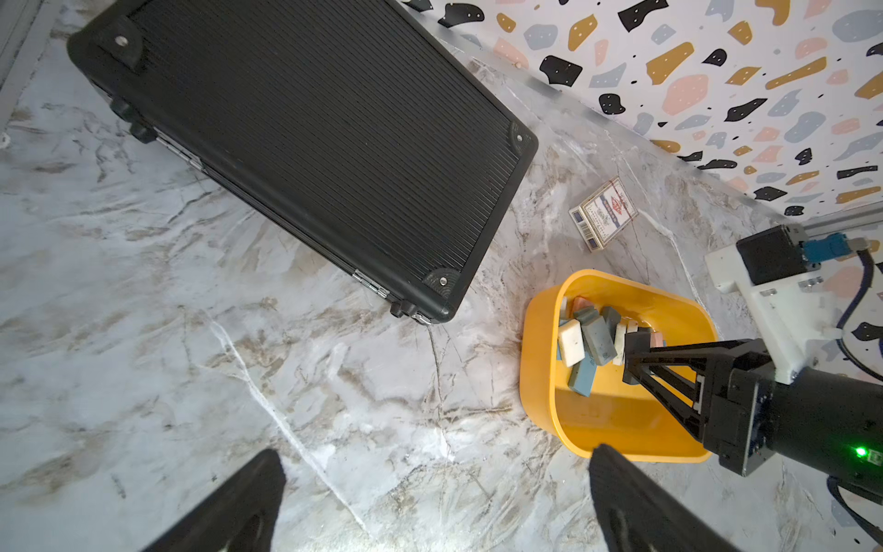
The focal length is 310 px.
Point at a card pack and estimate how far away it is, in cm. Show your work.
Position in the image: (603, 213)
Endpoints: (589, 195), (618, 232)
Size in the image = sqrt((618 - 589)^2 + (232 - 195)^2) = 47 px
Real size: about 5.9 cm
Depth = focal length * real size / size in the image = 310 * 5.9 / 47 = 38.9 cm
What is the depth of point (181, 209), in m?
0.245
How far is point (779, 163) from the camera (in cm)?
50.4
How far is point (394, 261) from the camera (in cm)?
23.7
